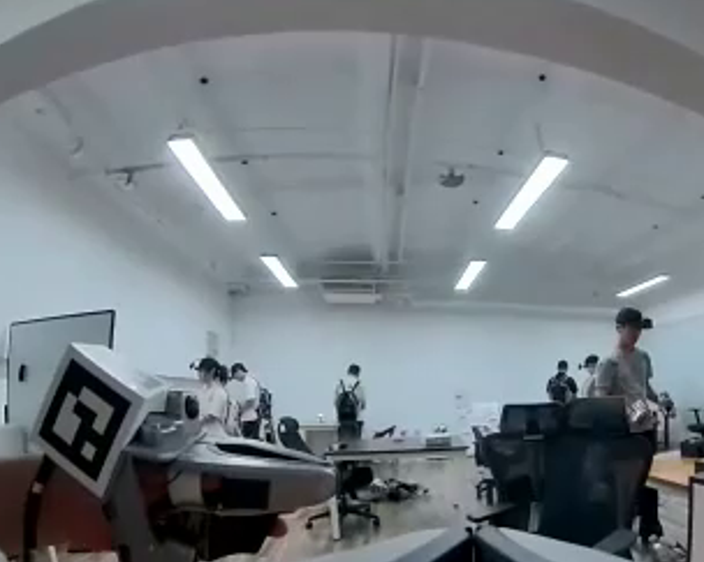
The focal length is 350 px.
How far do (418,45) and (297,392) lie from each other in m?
4.871

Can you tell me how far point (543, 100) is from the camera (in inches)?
107.24

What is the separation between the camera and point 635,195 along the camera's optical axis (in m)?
3.348

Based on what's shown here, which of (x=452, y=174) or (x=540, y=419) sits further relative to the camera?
(x=452, y=174)

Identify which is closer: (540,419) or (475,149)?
(540,419)

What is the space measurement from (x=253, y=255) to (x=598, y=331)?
5.733 metres

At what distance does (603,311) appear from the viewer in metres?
4.884

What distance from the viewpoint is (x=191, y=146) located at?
256.2 centimetres

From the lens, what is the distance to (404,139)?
11.097 ft

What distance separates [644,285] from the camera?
4566 mm

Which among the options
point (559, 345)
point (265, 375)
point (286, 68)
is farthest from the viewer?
point (265, 375)

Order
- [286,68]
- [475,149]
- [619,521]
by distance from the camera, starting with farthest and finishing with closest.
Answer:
[475,149], [286,68], [619,521]

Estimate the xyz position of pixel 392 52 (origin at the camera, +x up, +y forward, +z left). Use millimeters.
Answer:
(1620, 2391, -182)

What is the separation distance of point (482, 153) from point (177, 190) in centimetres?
327.6

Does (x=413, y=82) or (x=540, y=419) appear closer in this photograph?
(x=540, y=419)

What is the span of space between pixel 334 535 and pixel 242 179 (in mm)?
3645

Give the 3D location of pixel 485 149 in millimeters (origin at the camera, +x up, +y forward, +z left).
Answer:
(1412, 3439, -1274)

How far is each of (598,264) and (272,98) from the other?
17.718ft

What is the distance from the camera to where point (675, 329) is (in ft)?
13.670

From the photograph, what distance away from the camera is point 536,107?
2817 millimetres

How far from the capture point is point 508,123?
306.4cm

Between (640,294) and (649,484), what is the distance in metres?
5.358

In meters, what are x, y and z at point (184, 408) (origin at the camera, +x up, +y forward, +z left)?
(-0.083, 0.244, 0.123)
